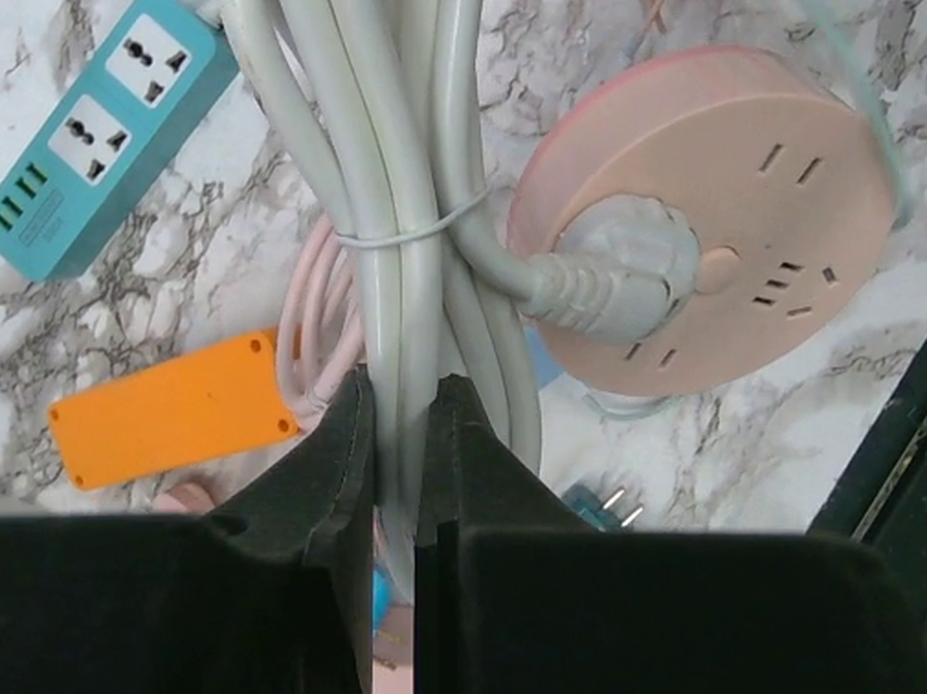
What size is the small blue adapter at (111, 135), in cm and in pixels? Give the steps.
Real size ≈ 15.8 cm
Opposite edges: (14, 265), (199, 18)
Apparent size = √((199 - 14)² + (265 - 18)²) = 309 px
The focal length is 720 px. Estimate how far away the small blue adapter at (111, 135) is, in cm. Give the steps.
Depth = focal length × real size / apparent size = 720 × 15.8 / 309 = 36.8 cm
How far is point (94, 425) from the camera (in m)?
0.365
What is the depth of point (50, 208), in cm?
36.1
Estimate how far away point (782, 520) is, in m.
0.361
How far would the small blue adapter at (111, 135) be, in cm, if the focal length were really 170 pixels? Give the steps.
Depth = focal length × real size / apparent size = 170 × 15.8 / 309 = 8.7 cm
